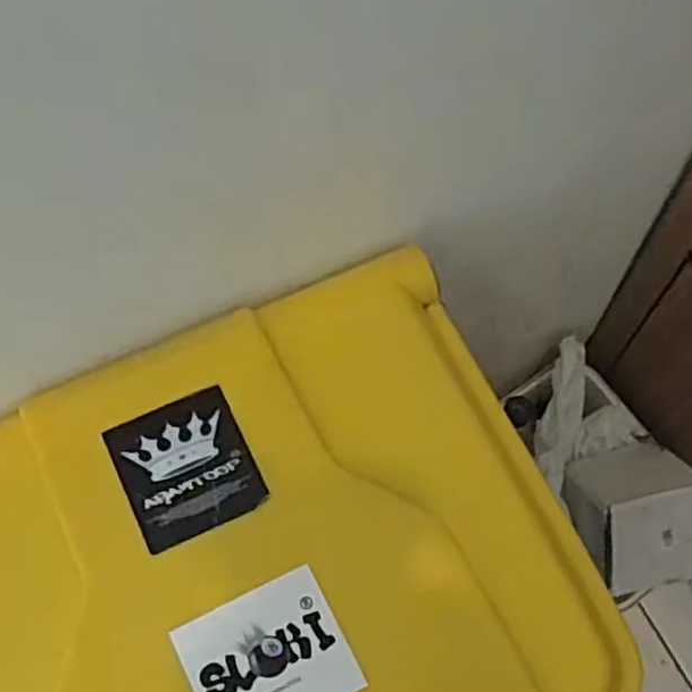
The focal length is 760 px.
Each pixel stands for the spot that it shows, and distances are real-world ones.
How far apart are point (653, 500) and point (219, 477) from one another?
0.487 meters

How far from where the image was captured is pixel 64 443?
1.598 ft

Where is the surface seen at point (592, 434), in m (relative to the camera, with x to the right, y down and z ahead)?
(0.291, 0.109, 0.880)

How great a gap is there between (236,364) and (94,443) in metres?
0.103

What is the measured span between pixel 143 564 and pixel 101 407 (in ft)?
0.358

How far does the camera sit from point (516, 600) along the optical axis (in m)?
0.431

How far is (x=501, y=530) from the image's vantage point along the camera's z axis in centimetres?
45.3

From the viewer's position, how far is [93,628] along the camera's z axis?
0.432 meters

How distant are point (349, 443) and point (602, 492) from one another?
41.5 cm

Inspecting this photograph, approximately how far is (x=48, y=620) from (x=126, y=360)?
174 mm

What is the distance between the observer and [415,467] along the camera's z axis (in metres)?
0.473

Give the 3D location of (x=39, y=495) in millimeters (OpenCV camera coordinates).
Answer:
(-189, 96, 471)

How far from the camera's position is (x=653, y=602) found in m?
0.973

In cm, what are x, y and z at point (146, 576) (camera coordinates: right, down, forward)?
(-12.0, 14.0, 44.2)

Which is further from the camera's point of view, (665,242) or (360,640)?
(665,242)

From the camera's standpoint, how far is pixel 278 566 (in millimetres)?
444

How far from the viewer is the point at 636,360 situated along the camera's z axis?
2.848ft

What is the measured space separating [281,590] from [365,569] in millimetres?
52

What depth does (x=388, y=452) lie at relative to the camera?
48.0 centimetres

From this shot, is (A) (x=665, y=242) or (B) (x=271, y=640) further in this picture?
(A) (x=665, y=242)
